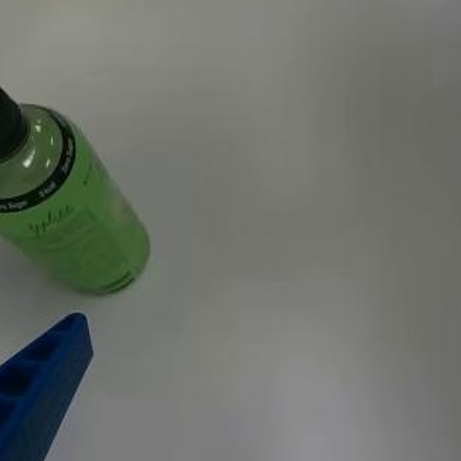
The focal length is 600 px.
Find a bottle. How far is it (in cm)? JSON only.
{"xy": [40, 182], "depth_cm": 26.8}
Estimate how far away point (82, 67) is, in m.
0.494
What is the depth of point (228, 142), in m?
0.465
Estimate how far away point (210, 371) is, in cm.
39.2
